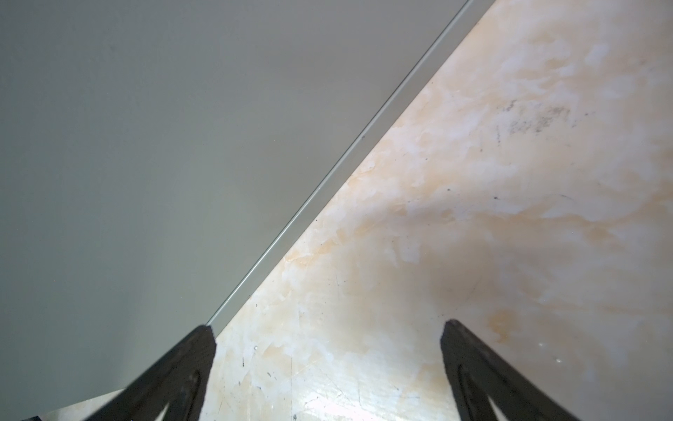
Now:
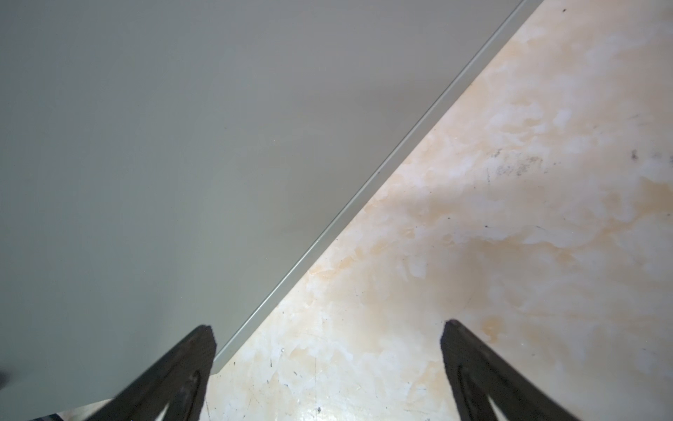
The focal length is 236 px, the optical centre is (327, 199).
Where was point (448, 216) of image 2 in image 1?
[448, 187]
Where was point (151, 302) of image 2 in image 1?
[63, 303]
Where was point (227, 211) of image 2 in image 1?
[150, 181]
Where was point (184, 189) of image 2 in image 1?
[64, 146]
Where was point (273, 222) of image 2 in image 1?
[226, 198]
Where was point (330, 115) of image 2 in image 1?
[287, 46]
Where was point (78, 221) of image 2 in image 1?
out of view
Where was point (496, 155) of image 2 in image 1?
[509, 108]
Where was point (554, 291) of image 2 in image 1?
[584, 277]
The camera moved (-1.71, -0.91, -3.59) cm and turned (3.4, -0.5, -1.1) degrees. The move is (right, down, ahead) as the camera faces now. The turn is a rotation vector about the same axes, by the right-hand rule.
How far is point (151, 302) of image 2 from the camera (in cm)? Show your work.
Same point in image 1: (63, 303)
Lens distortion: small
Corrected for the turn = (63, 303) rotated by (-3.4, 0.5, 1.1) degrees = (58, 314)
Shift in x = 58 − 151 = -93 px
Pixels from centre = 58 − 327 = -269 px
Depth = (focal length × move right − pixels from centre × move ahead) / shift = (236 × (-1.71) − (-269) × (-3.59)) / (-93) = (-403.56 − 965.71) / (-93) = -1369.27 / (-93) = 14.7 cm
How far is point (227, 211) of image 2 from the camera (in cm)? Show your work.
Same point in image 1: (150, 181)
Lens distortion: small
Corrected for the turn = (150, 181) rotated by (-3.4, 0.5, 1.1) degrees = (154, 192)
Shift in x = 154 − 227 = -73 px
Pixels from centre = 154 − 327 = -173 px
Depth = (focal length × move right − pixels from centre × move ahead) / shift = (236 × (-1.71) − (-173) × (-3.59)) / (-73) = (-403.56 − 621.07) / (-73) = -1024.63 / (-73) = 14.0 cm
